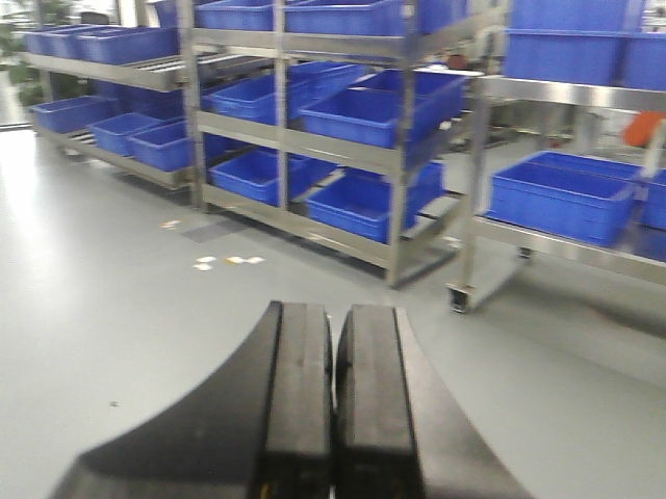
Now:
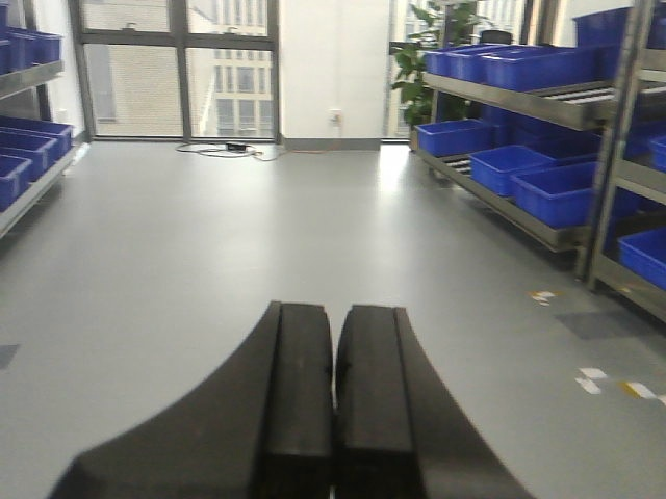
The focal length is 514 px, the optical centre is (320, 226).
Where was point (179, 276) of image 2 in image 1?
[36, 273]
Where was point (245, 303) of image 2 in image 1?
[111, 291]
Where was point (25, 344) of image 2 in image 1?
out of view
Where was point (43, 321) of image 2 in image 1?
out of view
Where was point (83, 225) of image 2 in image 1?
out of view
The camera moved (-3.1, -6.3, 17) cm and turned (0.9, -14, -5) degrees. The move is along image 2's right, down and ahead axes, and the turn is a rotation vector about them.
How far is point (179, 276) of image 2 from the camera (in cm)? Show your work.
Match in image 1: (36, 273)
Lens distortion: small
Corrected for the turn = (36, 273) rotated by (-0.9, 14, 5) degrees = (180, 259)
Disparity in y = 259 - 276 = -17 px
Pixels from centre = 259 - 226 = 33 px
Depth = (focal length * move down - pixels from centre * move ahead) / disparity = (514 * (-6.3) - 33 * 17) / (-17) = (-3238.2 - 561) / (-17) = -3799.2 / (-17) = 223.5 cm
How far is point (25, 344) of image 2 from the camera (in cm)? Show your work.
Match in image 1: out of view, so can't triangulate
Estimated depth ≈ 171.3 cm
